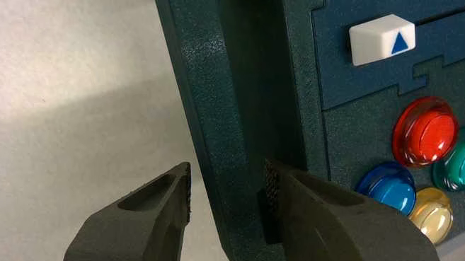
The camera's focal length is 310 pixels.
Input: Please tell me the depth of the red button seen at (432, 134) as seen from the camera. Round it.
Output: Around 5 inches
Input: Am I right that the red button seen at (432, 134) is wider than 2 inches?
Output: No
